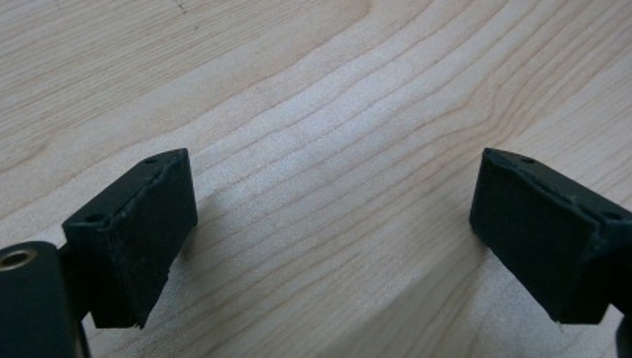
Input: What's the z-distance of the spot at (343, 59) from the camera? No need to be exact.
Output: Approx. 127 mm.
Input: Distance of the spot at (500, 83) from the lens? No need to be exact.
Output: Approx. 125 mm.
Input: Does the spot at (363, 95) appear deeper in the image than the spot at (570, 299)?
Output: Yep.
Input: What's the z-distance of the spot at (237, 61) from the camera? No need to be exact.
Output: Approx. 126 mm.
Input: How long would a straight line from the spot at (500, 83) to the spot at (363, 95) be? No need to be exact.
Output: Approx. 52 mm.
